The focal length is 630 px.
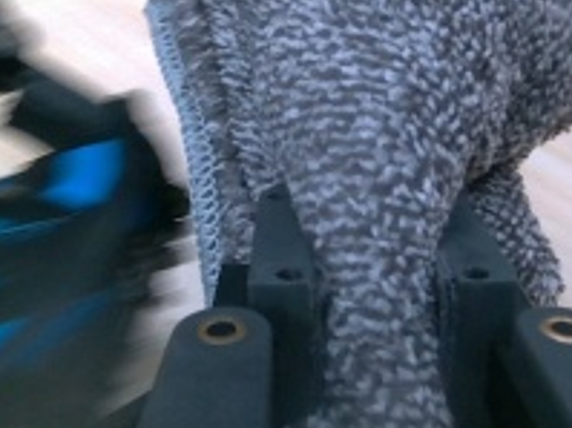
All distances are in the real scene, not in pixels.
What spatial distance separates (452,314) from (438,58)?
0.122ft

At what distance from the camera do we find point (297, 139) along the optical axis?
0.089m

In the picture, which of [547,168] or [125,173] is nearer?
[125,173]

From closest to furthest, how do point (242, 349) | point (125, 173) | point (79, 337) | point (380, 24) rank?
1. point (242, 349)
2. point (380, 24)
3. point (79, 337)
4. point (125, 173)

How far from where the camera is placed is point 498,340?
3.03 inches

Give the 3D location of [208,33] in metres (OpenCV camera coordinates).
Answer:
(-0.015, -0.035, 0.119)

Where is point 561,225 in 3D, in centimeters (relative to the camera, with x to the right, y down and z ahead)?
(9.4, 0.4, 21.0)

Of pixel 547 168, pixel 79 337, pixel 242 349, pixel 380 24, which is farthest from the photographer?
pixel 547 168

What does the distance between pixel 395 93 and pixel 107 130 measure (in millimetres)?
79

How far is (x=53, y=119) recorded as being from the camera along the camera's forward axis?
0.473 ft

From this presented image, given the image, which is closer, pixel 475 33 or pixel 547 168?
pixel 475 33

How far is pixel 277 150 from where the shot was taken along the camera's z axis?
9.4 cm

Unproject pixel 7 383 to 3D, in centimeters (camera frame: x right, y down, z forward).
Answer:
(-4.7, 2.9, 10.7)

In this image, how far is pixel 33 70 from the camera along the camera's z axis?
14.4cm

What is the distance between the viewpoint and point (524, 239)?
111mm

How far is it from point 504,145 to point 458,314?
4.5cm

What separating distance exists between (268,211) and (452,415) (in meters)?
0.037

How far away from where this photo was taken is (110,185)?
5.17 inches

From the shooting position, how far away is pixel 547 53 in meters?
0.099

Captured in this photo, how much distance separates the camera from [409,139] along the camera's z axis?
0.085 meters

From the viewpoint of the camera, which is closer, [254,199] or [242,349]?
[242,349]
